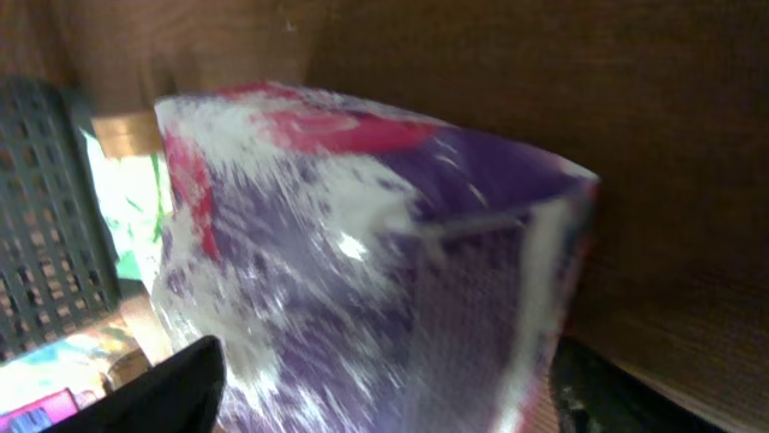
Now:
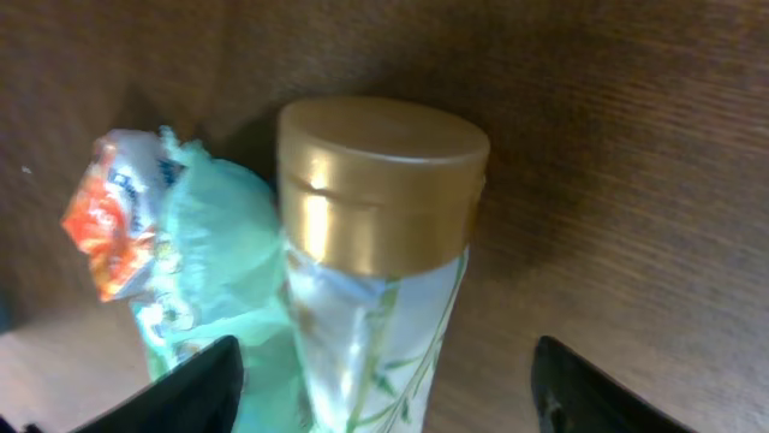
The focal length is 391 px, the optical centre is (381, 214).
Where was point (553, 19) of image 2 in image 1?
[185, 66]
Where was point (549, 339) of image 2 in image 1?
on the gripper
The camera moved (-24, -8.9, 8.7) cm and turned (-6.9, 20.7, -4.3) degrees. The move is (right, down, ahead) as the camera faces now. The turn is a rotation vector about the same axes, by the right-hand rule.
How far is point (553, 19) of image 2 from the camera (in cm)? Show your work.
In image 1: (185, 66)
Lens distortion: small
With the camera's turn undone = (185, 66) rotated by (6.9, -20.7, 4.3) degrees = (-48, -79)
Shift in x = -48 − 553 = -601 px
Pixels from centre = -48 − 381 = -429 px
Depth = (focal length × move right − pixels from centre × move ahead) ÷ shift = (391 × (-24) − (-429) × 8.7) ÷ (-601) = (-9384 − (-3732.3)) ÷ (-601) = -5651.7 ÷ (-601) = 9.4 cm
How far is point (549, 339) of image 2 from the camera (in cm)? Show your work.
In image 1: it moves with the camera, so can't triangulate
Depth ≈ 8.9 cm
